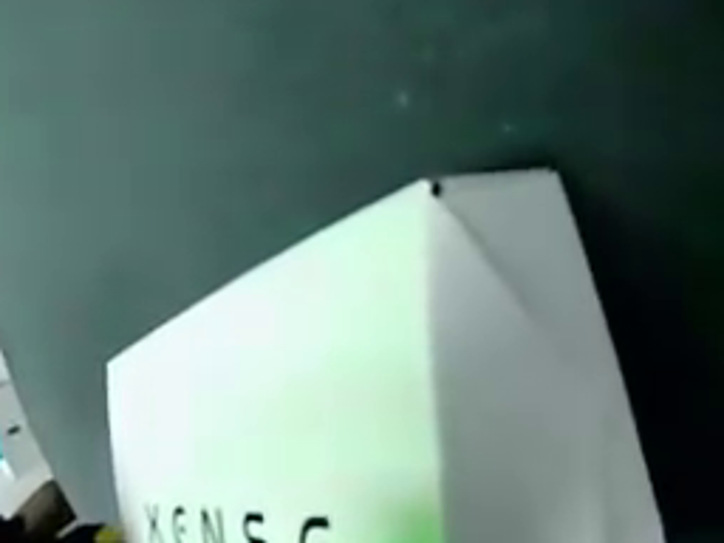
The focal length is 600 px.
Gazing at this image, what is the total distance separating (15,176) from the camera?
41.8 cm

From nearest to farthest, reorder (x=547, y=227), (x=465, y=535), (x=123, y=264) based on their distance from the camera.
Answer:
(x=465, y=535) → (x=547, y=227) → (x=123, y=264)

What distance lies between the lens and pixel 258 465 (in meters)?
0.132

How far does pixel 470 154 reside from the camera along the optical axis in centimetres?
13.9

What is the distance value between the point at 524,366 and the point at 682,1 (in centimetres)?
7.9

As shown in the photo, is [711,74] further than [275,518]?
No

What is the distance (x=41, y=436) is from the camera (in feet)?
2.033

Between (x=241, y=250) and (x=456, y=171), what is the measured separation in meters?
0.098

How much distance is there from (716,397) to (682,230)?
3.7cm

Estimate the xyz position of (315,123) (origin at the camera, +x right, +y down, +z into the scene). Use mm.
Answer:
(-15, -44, 172)

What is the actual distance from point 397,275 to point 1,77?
46.9 centimetres

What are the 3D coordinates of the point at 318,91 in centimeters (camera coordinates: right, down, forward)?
(-1.4, -5.3, 16.9)

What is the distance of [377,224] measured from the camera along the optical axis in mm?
107

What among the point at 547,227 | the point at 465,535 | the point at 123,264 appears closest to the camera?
the point at 465,535

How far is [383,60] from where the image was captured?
5.90 inches

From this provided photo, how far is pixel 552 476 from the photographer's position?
3.71 inches

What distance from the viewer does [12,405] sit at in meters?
2.387

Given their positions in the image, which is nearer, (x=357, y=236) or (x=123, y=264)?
(x=357, y=236)

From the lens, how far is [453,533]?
8.6 centimetres

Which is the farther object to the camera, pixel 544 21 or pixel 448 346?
pixel 544 21

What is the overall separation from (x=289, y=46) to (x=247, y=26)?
24mm

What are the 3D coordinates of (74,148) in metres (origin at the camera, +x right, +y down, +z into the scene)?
(-0.167, -0.077, 0.311)

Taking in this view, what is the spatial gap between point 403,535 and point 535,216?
6.3 centimetres
